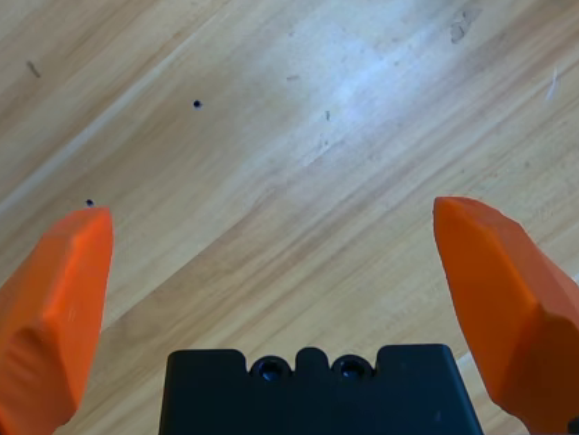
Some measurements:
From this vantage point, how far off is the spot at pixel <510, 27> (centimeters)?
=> about 24.7 cm
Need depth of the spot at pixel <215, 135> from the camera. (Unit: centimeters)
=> about 24.2 cm
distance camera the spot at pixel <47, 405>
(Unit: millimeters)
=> about 95 mm
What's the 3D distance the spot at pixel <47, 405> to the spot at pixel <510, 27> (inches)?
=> about 9.4 in
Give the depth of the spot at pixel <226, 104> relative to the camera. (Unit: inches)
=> about 9.4 in
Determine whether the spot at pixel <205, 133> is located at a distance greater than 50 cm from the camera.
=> no
